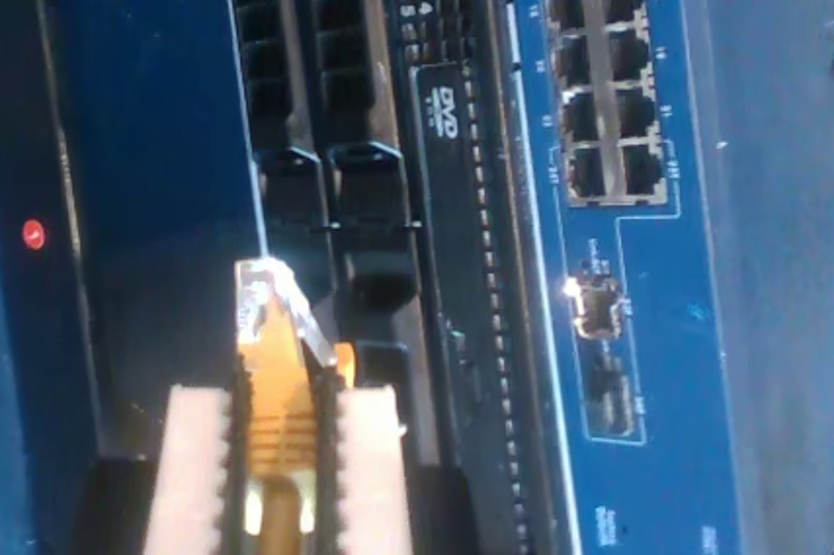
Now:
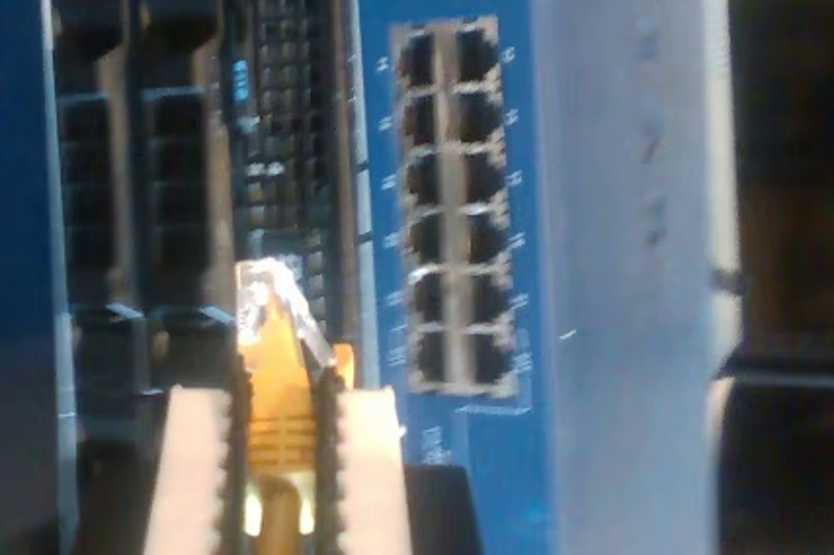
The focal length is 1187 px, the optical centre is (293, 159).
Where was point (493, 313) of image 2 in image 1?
[640, 126]
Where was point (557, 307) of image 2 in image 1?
[705, 116]
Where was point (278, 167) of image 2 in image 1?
[427, 6]
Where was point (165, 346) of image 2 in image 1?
[338, 184]
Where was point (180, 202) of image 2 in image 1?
[343, 49]
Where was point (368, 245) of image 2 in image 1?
[517, 73]
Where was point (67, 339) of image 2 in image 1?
[255, 185]
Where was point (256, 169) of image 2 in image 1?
[408, 10]
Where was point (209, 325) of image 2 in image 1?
[378, 158]
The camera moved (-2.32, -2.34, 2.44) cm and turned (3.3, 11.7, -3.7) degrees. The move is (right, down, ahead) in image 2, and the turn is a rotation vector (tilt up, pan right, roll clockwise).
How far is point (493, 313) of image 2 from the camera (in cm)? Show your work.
In image 1: (640, 126)
Lens distortion: small
Corrected for the turn = (640, 126) rotated by (-3.3, -11.7, 3.7) degrees = (388, 209)
Parallax in x = 388 − 493 = -105 px
Pixels from centre = 388 − 293 = 95 px
Depth = (focal length × move right − pixels from centre × move ahead) / parallax = (1187 × (-2.32) − 95 × 2.44) / (-105) = (-2753.84 − 231.8) / (-105) = -2985.64 / (-105) = 28.4 cm
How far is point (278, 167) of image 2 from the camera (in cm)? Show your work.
In image 1: (427, 6)
Lens distortion: small
Corrected for the turn = (427, 6) rotated by (-3.3, -11.7, 3.7) degrees = (191, 77)
Parallax in y = 77 − 167 = -90 px
Pixels from centre = 77 − 159 = -82 px
Depth = (focal length × move down − pixels from centre × move ahead) / parallax = (1187 × (-2.34) − (-82) × 2.44) / (-90) = (-2777.58 − (-200.08)) / (-90) = -2577.5 / (-90) = 28.6 cm
